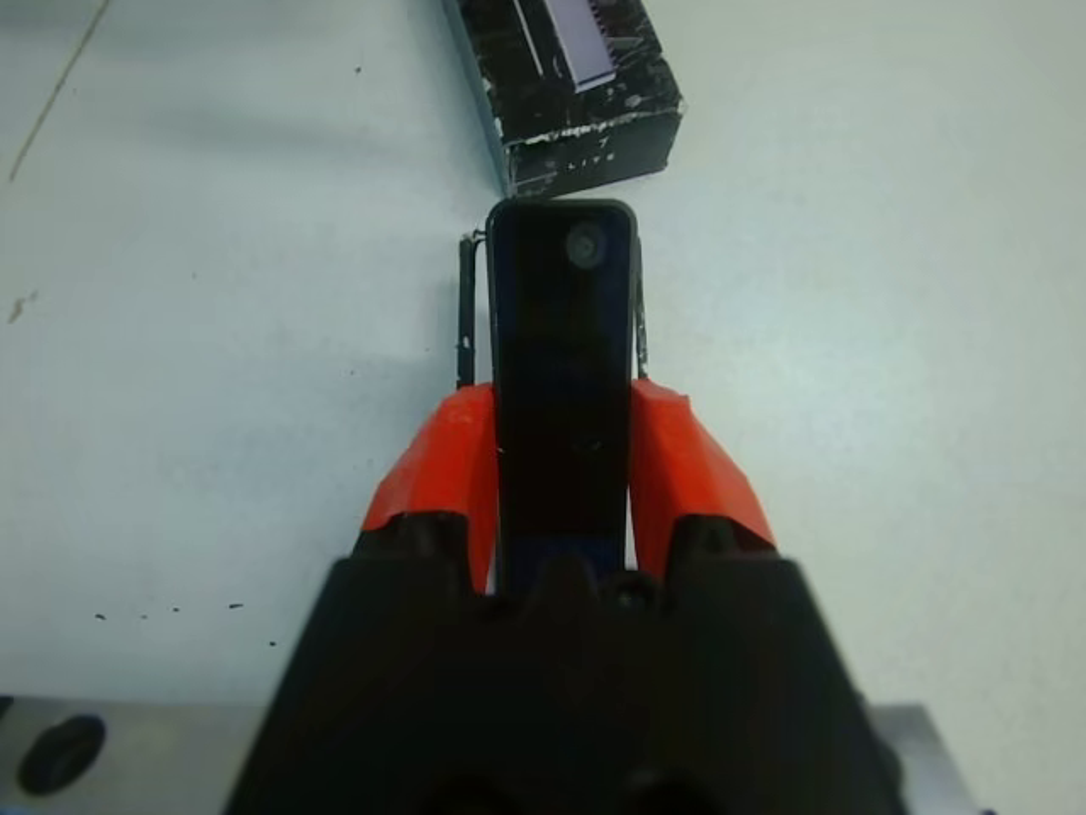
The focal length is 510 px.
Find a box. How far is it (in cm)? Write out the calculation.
Location: (579, 97)
Endpoints: (479, 103), (662, 58)
Size in pixels = sqrt((662 - 479)^2 + (103 - 58)^2) = 188 px
True size ≈ 5.5 cm
Distance = focal length * true size / size in pixels = 510 * 5.5 / 188 = 14.9 cm
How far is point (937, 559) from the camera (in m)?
0.149
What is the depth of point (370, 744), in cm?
4.4
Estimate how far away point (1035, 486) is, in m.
0.155
